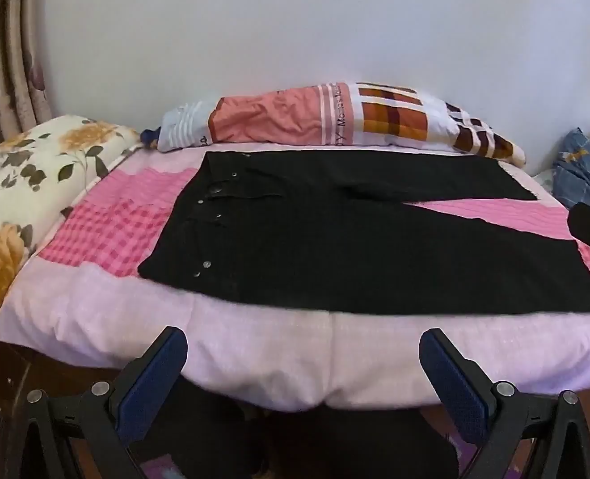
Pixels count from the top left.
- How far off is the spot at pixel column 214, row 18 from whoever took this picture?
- approximately 20.7 inches
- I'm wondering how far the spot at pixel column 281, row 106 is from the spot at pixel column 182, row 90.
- approximately 11.9 inches
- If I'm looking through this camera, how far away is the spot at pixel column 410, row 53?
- approximately 22.8 inches
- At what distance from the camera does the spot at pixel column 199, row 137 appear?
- approximately 24.7 inches
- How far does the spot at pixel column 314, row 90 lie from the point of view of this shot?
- approximately 23.6 inches
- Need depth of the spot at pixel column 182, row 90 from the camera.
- approximately 25.3 inches
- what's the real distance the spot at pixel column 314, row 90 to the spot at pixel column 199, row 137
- approximately 12.1 inches
